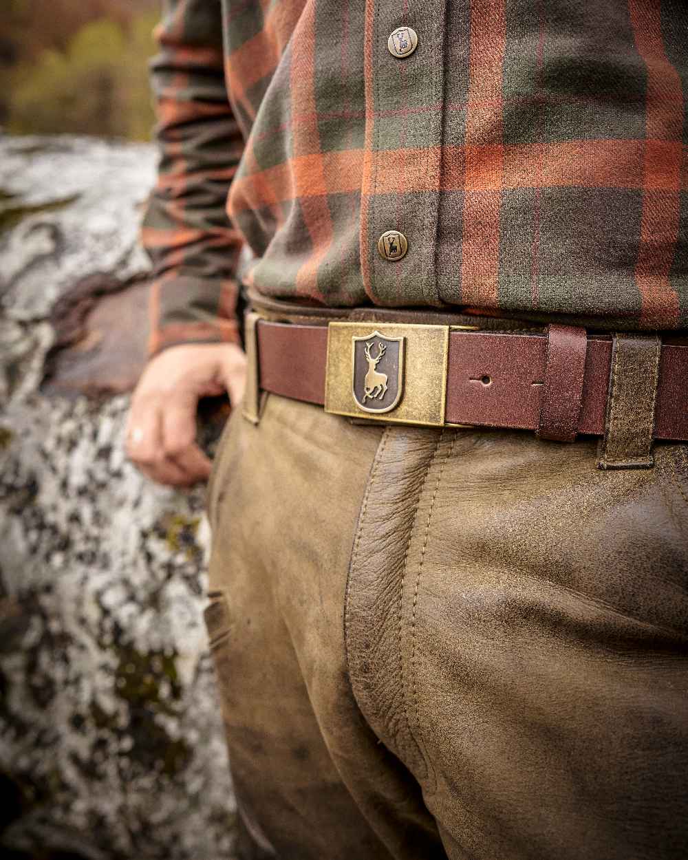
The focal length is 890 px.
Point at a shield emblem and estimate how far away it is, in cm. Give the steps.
Location: (378, 371)
Opposite edges: (378, 331), (378, 411)
Span in the image = 411 - 331 = 80 px
Actual span: about 3.3 cm
Distance from the camera = focal length * actual span / span in the image = 890 * 3.3 / 80 = 36.7 cm
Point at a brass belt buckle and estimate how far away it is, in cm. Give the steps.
Location: (387, 371)
Opposite edges: (327, 364), (446, 379)
Span in the image = sqrt((446 - 327)^2 + (379 - 364)^2) = 120 px
Actual span: about 5.0 cm
Distance from the camera = focal length * actual span / span in the image = 890 * 5.0 / 120 = 37.1 cm
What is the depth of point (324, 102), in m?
0.388
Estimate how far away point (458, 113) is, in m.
0.346
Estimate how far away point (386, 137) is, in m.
0.361
